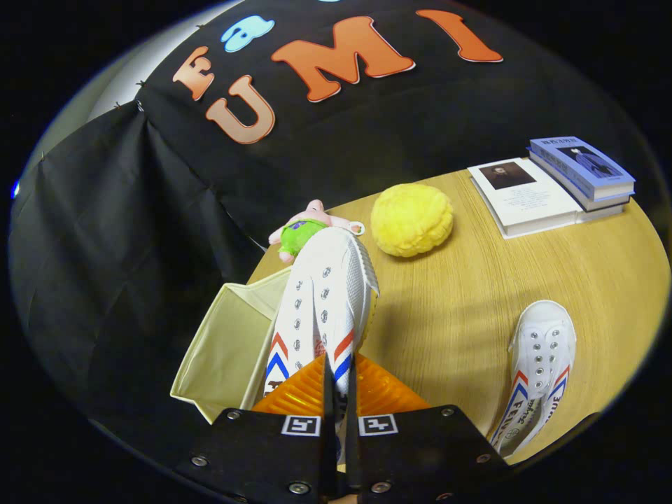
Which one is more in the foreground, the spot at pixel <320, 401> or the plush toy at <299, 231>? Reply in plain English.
The spot at pixel <320, 401> is the nearer one.

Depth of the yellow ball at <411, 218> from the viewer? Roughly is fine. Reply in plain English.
35 centimeters or so.

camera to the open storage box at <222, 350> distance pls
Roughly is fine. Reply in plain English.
I'd estimate 32 centimeters.

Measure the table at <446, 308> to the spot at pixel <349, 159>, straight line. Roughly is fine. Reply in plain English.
The distance is about 63 centimeters.

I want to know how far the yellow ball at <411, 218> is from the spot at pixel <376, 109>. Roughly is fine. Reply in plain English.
My estimate is 47 centimeters.

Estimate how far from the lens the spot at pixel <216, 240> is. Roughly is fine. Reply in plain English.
About 100 centimeters from the camera.

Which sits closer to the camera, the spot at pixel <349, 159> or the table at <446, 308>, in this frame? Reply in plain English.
Going with the table at <446, 308>.

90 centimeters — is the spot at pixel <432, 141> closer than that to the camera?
Yes

